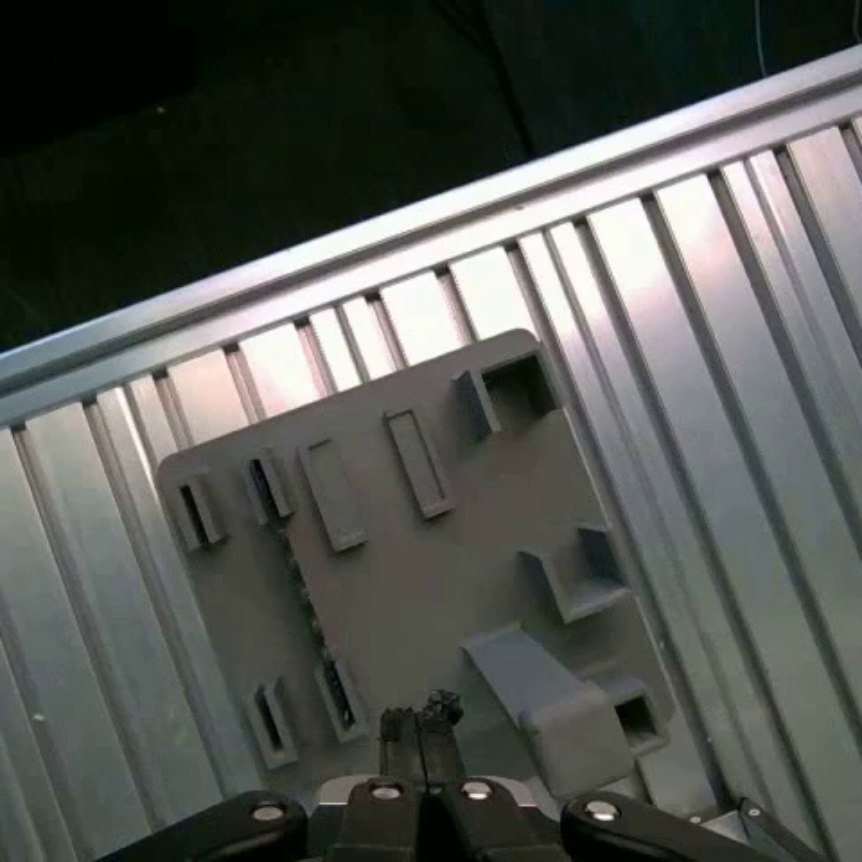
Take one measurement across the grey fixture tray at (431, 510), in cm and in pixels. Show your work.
Real size ≈ 20.2 cm
Opposite edges: (228, 678), (607, 539)
Size in pixels = √((607 − 228)² + (678 − 539)²) = 404 px
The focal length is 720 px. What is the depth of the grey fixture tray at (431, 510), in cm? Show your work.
Depth = focal length × real size / size in pixels = 720 × 20.2 / 404 = 36.0 cm
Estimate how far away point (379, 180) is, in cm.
119.2
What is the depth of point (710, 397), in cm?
37.3
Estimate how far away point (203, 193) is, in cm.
119.2
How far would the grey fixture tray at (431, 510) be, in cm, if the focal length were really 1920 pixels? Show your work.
Depth = focal length × real size / size in pixels = 1920 × 20.2 / 404 = 96.0 cm
